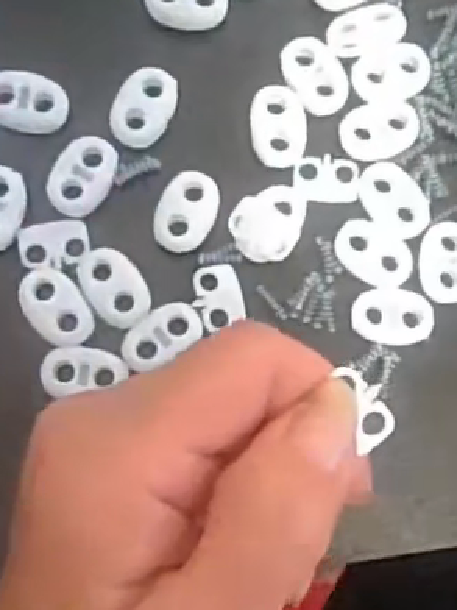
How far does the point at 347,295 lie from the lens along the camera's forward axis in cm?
24.4

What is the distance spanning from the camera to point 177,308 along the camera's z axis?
9.43 inches

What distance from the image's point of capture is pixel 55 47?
253 millimetres

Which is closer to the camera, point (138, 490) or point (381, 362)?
point (138, 490)

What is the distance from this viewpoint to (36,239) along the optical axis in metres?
0.245

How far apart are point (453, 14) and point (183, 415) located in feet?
0.518

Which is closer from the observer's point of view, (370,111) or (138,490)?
(138,490)

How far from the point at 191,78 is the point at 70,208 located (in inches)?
1.93

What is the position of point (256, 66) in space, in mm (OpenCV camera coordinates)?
(8, -66, 254)

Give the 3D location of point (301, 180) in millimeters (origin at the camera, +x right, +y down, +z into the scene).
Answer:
(20, -34, 250)

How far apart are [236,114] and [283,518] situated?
0.434ft

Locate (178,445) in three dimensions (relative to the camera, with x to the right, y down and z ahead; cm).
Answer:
(-0.9, 2.6, 16.5)

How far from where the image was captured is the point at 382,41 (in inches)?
9.95

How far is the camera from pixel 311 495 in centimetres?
16.0

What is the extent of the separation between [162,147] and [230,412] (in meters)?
0.105

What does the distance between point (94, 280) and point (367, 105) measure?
3.54 inches

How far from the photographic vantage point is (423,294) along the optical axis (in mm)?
244

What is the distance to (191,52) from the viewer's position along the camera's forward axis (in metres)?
0.255

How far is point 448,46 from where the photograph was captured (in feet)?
0.845

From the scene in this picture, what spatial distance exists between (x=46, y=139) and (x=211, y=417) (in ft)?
0.372
